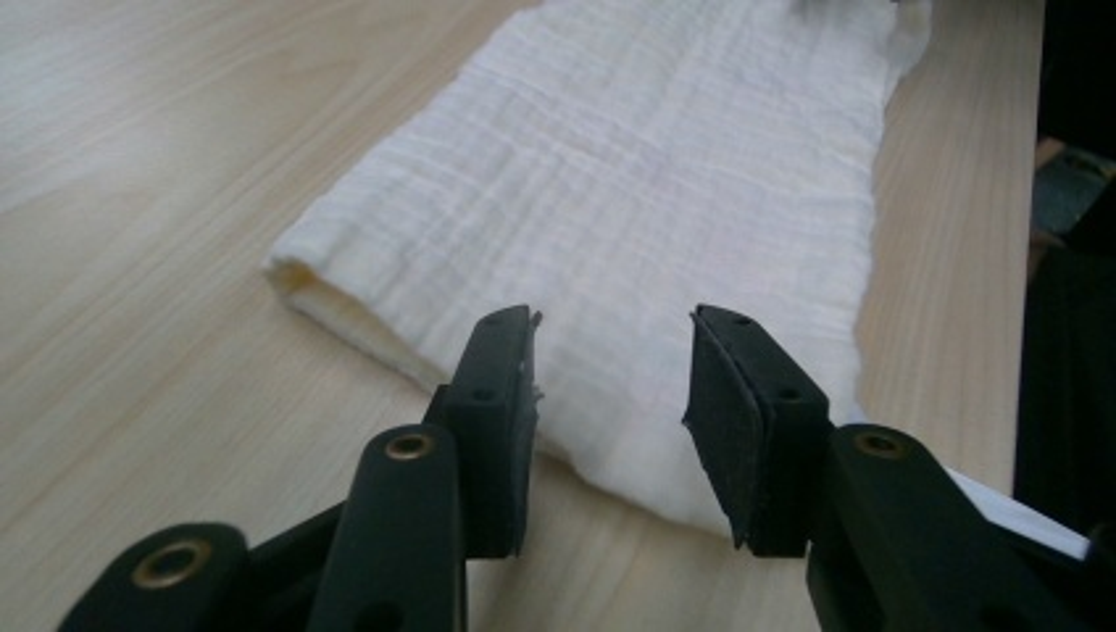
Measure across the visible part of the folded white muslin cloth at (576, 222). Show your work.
True size ~ 16.6 cm
Endpoints: (340, 179), (866, 275)
Apparent size = sqrt((866 - 340)**2 + (275 - 179)**2) = 535 px
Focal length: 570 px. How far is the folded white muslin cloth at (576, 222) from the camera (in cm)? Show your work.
Depth = focal length * true size / apparent size = 570 * 16.6 / 535 = 17.7 cm
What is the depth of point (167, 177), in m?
0.164
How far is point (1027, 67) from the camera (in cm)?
27.4
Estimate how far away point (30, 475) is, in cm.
11.9
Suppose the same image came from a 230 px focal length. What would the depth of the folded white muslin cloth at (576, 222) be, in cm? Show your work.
Depth = focal length * true size / apparent size = 230 * 16.6 / 535 = 7.1 cm
